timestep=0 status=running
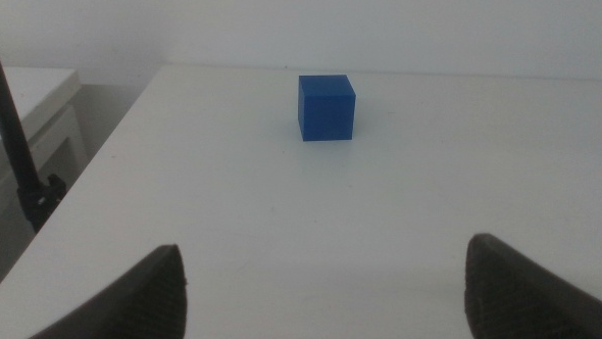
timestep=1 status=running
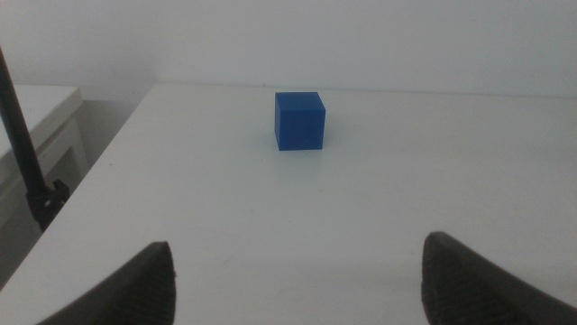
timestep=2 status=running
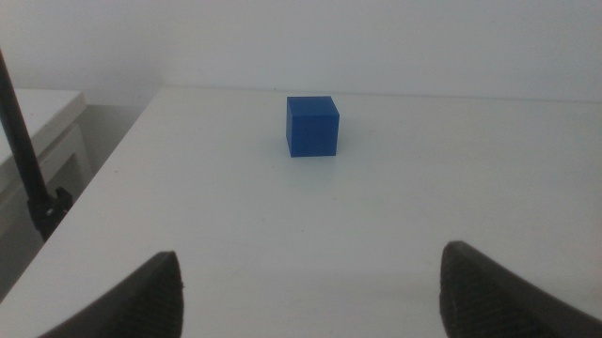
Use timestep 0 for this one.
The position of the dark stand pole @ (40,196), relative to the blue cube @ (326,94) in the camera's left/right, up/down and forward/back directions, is 0.287m left, 0.100m down and 0.025m forward.
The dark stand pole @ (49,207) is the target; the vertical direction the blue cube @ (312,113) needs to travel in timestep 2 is down.
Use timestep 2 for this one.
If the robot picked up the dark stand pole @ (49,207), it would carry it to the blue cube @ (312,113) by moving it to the right in the frame.
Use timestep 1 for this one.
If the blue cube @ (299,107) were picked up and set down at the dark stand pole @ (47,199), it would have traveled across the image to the left.
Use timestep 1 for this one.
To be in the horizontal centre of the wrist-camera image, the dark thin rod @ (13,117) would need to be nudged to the right.
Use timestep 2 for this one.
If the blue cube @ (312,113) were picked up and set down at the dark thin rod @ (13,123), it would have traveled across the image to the left.
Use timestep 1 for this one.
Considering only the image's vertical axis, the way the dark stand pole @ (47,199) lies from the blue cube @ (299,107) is down.
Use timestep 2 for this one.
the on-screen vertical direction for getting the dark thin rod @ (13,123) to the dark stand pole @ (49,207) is down
